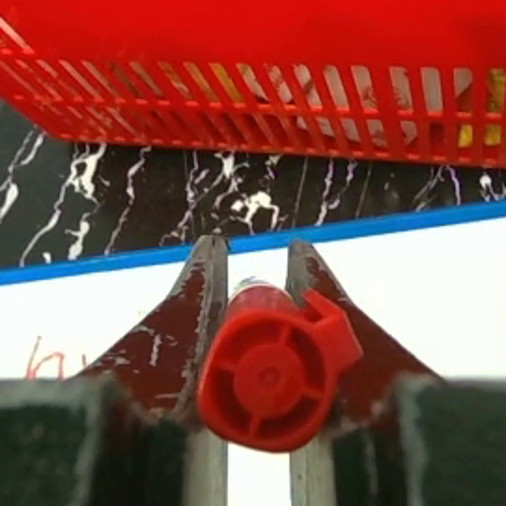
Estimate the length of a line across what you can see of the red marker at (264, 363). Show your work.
Real size ≈ 1.4 cm
Edge pixels: (213, 343), (334, 391)
Apparent size = √((334 − 213)² + (391 − 343)²) = 130 px
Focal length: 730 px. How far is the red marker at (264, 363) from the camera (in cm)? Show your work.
Distance from the camera = focal length × real size / apparent size = 730 × 1.4 / 130 = 7.9 cm
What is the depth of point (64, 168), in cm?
50.8
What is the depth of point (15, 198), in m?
0.506
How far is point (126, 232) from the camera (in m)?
0.466
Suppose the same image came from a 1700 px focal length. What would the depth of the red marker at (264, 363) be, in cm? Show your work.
Distance from the camera = focal length × real size / apparent size = 1700 × 1.4 / 130 = 18.3 cm
